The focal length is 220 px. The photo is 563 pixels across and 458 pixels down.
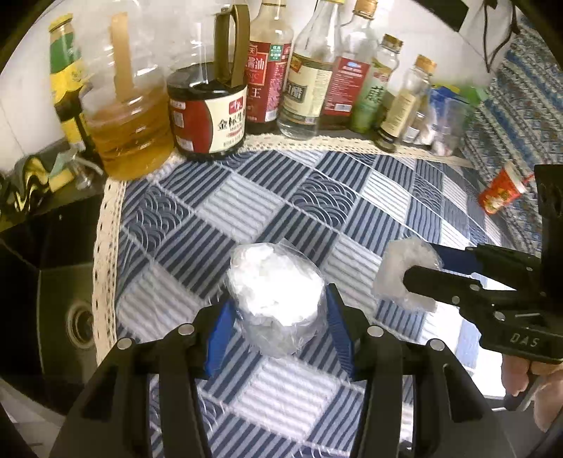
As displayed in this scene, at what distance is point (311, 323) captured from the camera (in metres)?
0.10

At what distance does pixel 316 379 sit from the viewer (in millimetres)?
170

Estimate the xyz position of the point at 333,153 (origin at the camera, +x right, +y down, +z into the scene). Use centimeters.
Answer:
(8.0, -12.8, 31.8)

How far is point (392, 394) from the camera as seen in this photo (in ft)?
0.15

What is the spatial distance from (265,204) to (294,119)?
14.2 cm

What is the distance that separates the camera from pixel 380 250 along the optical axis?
24.8 cm

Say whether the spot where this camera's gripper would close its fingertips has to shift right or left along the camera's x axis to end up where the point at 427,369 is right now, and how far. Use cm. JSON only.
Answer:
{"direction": "right", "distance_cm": 5.2}

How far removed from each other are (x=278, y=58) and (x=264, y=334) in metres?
0.29

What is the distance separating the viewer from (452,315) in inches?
8.64

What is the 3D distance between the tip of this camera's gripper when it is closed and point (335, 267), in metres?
0.11

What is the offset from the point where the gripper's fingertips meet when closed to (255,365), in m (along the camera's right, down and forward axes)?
(-0.024, 0.082, 0.040)

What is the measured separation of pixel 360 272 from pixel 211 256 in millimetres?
162

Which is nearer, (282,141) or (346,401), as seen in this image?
(346,401)

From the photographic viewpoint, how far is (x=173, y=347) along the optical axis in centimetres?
6.4

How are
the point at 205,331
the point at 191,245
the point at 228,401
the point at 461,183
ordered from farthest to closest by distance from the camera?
the point at 461,183
the point at 191,245
the point at 228,401
the point at 205,331

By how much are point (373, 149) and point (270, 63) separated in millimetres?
233

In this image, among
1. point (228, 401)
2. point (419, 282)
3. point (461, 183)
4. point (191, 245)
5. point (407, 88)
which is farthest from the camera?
point (461, 183)

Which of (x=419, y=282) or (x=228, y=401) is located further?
(x=228, y=401)

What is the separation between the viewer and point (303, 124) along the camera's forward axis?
0.29m

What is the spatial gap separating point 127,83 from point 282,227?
0.790 ft

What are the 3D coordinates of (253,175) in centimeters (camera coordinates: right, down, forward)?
(-3.7, -7.8, 27.2)

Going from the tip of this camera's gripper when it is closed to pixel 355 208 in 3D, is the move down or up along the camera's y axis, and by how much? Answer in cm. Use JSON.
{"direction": "up", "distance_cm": 7.0}

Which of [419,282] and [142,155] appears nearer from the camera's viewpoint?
[419,282]

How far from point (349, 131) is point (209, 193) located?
0.28 metres

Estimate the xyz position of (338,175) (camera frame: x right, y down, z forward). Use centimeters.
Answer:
(8.0, -8.6, 29.6)

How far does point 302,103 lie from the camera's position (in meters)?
0.26

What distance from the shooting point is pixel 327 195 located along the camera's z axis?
275mm
